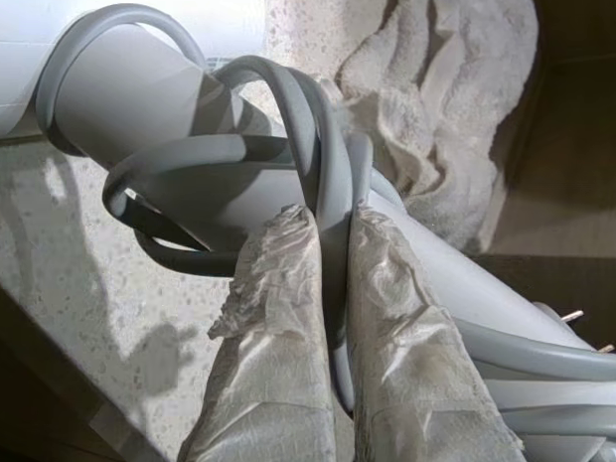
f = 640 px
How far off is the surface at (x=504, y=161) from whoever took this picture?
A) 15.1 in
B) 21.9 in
B)
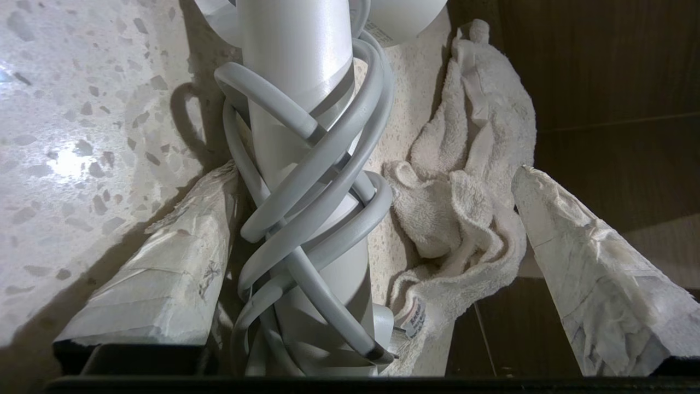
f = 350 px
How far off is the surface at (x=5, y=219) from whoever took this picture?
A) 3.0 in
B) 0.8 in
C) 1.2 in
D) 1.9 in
A)
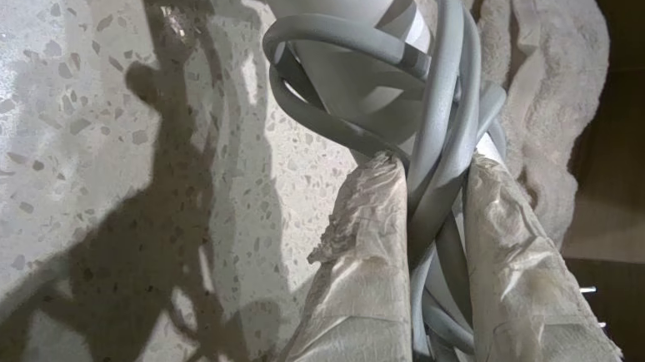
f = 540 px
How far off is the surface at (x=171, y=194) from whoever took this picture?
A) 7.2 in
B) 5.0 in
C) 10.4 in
A)
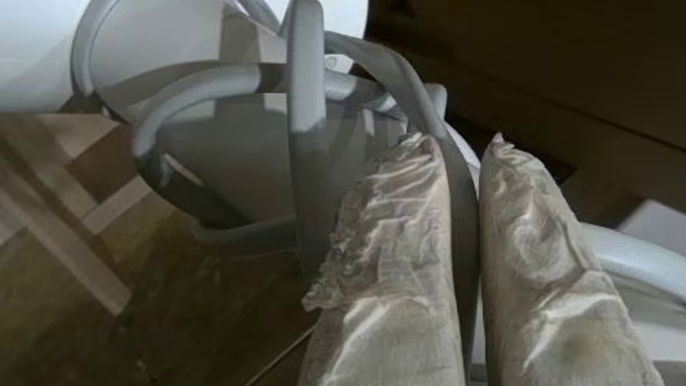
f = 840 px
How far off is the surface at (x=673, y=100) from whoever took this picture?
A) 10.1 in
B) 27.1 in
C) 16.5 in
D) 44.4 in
C)
